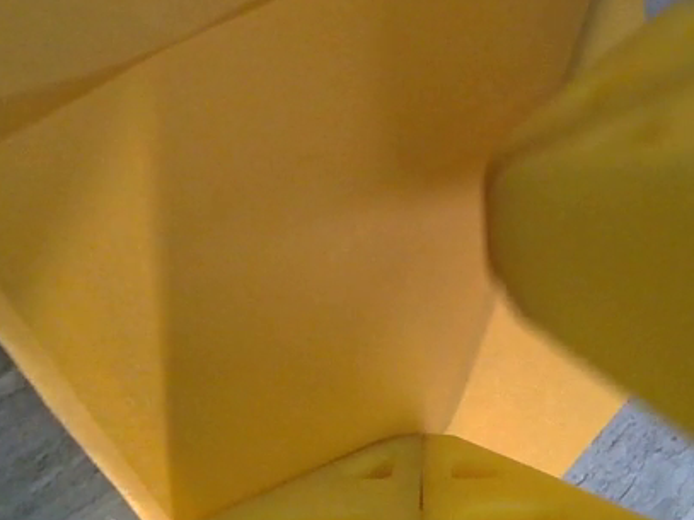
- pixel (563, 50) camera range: 9.0 centimetres
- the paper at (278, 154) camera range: 6.8 centimetres
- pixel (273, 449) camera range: 7.7 centimetres
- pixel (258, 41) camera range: 6.4 centimetres
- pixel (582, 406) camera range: 11.9 centimetres
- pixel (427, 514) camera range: 6.9 centimetres
